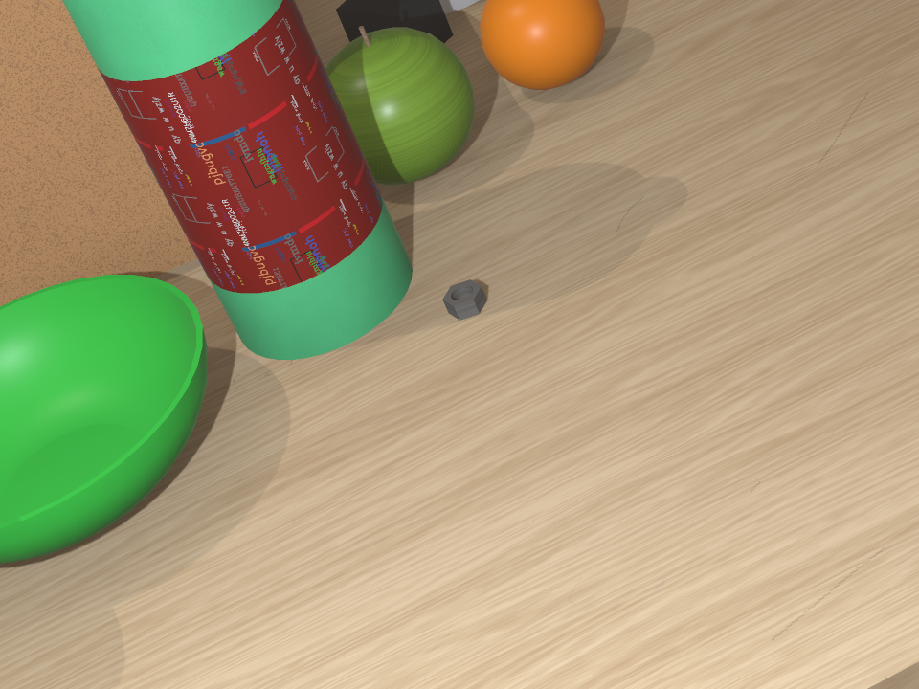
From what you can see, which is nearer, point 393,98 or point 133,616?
point 133,616

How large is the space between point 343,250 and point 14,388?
0.577 feet

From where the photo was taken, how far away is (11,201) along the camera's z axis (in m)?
0.97

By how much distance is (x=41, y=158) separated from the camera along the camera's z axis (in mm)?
965

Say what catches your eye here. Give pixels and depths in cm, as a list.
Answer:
- nut (464, 300): 89.2 cm

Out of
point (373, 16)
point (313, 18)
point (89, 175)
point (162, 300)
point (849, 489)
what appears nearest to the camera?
point (849, 489)

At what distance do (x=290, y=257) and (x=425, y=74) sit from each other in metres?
0.13

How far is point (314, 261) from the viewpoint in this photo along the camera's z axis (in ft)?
2.90

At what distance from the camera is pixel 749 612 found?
2.310ft

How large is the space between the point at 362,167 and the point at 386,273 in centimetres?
5.0

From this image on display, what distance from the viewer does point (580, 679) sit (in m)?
0.71

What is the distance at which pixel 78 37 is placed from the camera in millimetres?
937

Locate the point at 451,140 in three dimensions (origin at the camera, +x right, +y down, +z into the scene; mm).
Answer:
(-4, -98, 969)

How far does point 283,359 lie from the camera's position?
0.92 meters

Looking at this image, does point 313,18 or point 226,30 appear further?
point 313,18

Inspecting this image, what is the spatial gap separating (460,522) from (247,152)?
0.18 m

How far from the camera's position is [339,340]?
90.9 centimetres

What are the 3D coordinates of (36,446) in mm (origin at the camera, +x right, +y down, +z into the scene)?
(-194, 47, 926)
